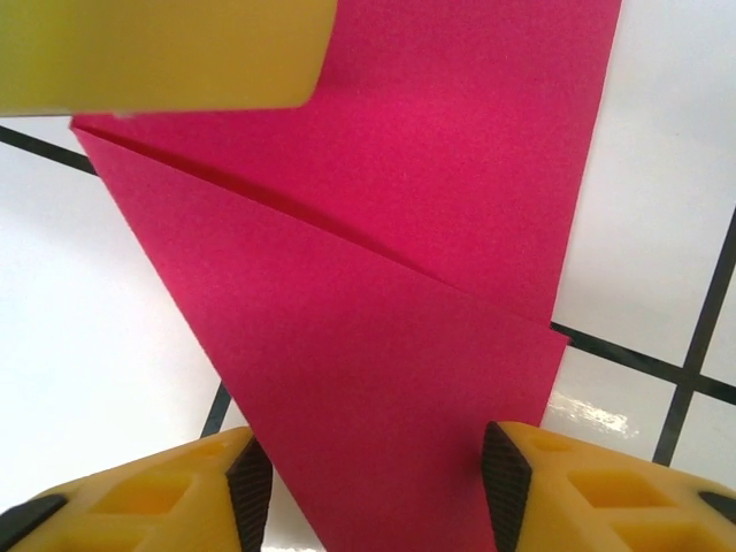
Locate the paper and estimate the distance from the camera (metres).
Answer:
[378,346], 0.104 metres

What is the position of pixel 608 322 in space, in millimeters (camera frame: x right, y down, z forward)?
(56, 10, 105)

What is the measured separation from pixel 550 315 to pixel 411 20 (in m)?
0.078

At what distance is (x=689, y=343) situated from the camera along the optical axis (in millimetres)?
103

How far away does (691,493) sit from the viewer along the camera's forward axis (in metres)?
0.062

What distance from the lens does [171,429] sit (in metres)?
0.110

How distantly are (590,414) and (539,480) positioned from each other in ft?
0.148

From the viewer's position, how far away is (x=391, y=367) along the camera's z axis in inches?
4.10

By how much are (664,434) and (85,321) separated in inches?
5.56

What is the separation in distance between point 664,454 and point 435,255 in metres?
0.069

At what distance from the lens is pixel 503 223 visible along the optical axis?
0.347 ft

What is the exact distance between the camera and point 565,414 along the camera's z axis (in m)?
0.104

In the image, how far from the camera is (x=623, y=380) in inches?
4.07

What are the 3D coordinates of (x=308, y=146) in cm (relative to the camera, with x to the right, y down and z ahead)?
(-1.4, -3.2, 10.9)

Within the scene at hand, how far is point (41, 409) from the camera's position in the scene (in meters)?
0.113
